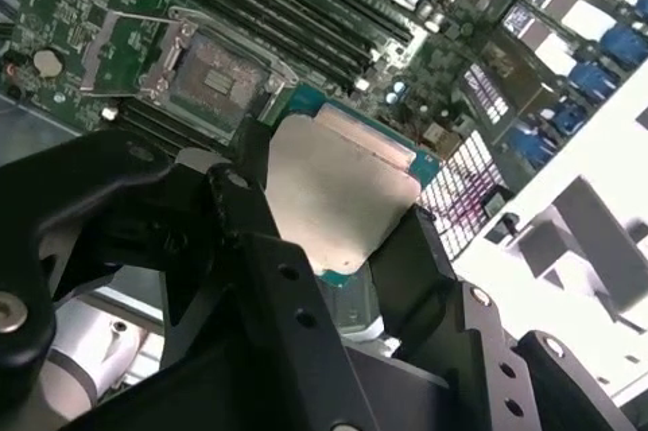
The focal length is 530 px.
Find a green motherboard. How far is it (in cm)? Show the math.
Pixel: (194, 8)
Endpoints: (18, 23), (497, 23)
Span in pixels = 497 - 18 = 479 px
Physical span ≈ 33.2 cm
Distance from the camera = focal length × physical span / span in pixels = 530 × 33.2 / 479 = 36.7 cm
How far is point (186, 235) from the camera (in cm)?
10.6
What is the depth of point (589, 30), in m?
0.265
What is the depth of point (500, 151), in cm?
29.0
